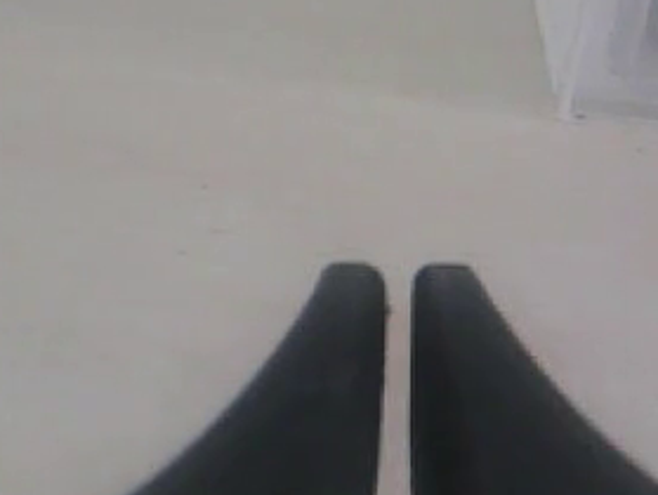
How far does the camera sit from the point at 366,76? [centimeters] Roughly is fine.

48 centimeters.

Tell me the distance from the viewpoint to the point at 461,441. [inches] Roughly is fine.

3 inches.

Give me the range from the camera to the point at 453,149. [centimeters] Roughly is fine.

45 centimeters.

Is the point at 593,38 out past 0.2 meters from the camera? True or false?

True.

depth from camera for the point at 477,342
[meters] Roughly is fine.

0.10 meters.

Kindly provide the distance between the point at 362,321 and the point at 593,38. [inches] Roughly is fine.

15 inches.

